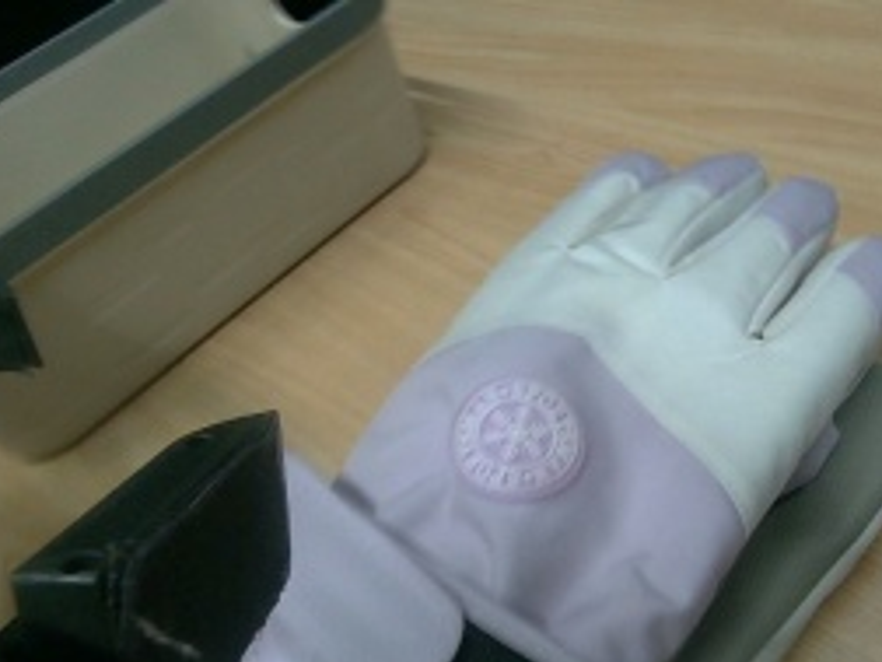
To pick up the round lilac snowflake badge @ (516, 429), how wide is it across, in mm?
It measures about 28 mm.

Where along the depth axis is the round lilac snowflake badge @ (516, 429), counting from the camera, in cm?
It's roughly 16.3 cm from the lens.

